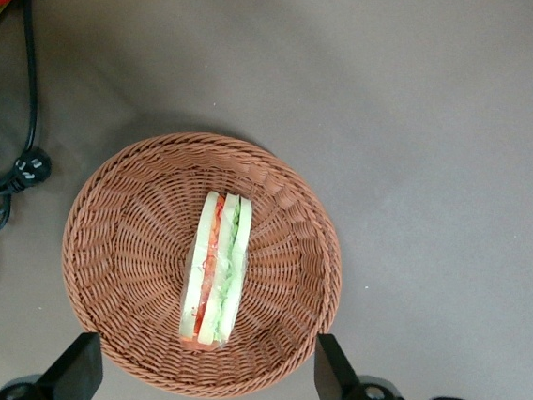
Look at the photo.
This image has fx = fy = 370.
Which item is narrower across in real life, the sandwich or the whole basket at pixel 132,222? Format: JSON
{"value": "sandwich"}
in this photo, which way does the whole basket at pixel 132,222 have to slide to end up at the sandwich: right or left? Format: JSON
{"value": "right"}
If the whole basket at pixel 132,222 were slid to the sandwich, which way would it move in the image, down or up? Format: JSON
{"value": "down"}
